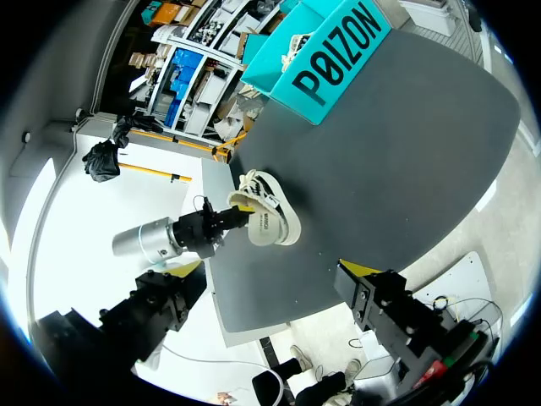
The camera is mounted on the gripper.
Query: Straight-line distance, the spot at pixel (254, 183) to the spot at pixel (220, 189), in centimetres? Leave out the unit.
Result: 26.0
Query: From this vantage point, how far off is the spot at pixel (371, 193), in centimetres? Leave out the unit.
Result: 28.1
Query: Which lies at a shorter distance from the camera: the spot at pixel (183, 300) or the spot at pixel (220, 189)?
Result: spot at pixel (183, 300)
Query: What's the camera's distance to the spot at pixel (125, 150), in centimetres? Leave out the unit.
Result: 164.6
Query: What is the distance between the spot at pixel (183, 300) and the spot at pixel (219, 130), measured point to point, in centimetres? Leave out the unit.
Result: 277.1
